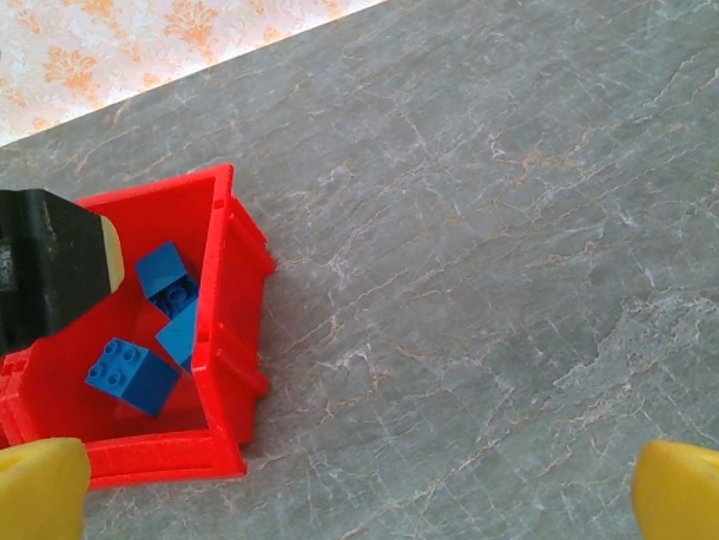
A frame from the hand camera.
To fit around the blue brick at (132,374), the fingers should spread 3.1 centimetres.
